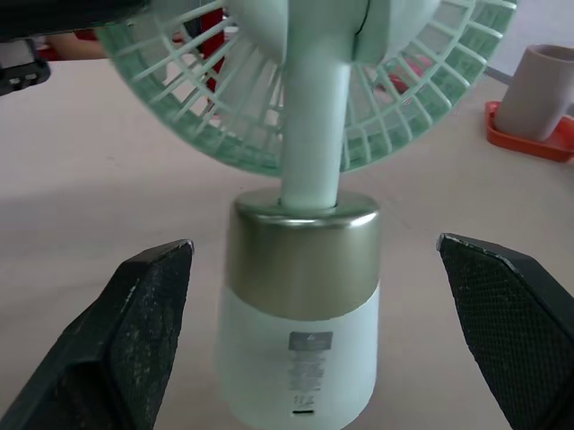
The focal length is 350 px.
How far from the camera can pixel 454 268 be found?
0.092 meters

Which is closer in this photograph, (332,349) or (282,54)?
(282,54)

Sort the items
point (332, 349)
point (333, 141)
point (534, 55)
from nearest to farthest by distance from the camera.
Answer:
point (333, 141) < point (332, 349) < point (534, 55)

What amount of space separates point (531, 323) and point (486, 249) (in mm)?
19

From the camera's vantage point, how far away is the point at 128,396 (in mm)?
61

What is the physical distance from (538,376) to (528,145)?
0.431 m

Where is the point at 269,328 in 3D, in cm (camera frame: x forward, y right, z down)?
(11.5, -0.6, 3.7)

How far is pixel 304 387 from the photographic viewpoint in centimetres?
11.6

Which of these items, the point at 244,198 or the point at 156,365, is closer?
the point at 156,365

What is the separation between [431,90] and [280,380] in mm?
109

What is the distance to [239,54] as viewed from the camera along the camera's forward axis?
10.3 cm

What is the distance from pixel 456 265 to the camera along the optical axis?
0.299 ft

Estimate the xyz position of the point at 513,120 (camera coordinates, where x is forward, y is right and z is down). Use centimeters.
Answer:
(42.1, 27.2, -11.4)

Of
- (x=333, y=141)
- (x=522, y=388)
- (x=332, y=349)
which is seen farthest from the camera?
(x=332, y=349)

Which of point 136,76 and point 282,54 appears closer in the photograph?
point 282,54

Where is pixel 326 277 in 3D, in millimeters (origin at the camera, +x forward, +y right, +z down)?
(109, 12, 19)

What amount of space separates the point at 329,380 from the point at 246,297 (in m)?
0.040

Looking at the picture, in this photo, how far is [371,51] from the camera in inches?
2.84

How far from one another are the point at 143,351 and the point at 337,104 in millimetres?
69

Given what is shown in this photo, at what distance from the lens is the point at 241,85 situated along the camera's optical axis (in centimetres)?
11.3

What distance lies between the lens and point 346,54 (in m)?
0.077

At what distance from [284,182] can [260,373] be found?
2.55 inches

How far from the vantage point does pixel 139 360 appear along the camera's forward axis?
65mm
